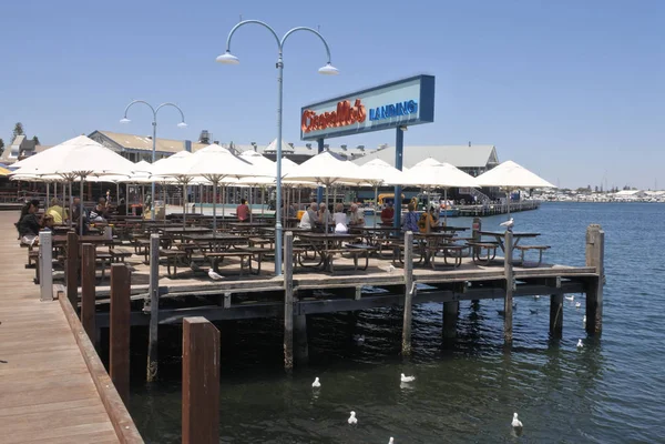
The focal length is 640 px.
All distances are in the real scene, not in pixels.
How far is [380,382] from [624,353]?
24.7 feet

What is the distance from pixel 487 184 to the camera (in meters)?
17.2

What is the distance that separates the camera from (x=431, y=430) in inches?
433

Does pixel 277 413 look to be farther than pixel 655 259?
No

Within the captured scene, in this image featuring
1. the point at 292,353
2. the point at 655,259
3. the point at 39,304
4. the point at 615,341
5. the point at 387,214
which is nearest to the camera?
the point at 39,304

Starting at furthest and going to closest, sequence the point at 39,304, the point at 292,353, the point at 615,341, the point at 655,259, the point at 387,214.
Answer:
the point at 655,259, the point at 387,214, the point at 615,341, the point at 292,353, the point at 39,304

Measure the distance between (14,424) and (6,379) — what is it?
1.51m

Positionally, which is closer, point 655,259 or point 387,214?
point 387,214

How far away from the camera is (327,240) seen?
46.7ft

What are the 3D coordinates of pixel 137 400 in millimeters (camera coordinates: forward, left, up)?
(11539, 3530, -3228)

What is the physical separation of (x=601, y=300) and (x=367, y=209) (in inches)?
2432

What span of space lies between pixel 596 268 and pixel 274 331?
8.77 meters

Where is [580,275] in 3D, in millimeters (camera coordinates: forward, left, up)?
(16688, -6501, -1411)

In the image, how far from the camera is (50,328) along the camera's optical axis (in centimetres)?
943

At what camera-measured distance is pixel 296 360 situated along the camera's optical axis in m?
13.6

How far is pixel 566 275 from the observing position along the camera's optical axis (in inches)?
649

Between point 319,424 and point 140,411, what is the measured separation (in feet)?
10.4

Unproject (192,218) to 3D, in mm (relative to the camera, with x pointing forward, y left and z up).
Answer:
(24203, 5337, 148)

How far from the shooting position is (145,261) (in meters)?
15.4

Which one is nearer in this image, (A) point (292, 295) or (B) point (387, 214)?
(A) point (292, 295)

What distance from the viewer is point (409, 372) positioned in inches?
548

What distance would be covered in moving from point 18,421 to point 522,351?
513 inches

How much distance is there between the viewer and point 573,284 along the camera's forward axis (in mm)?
17094
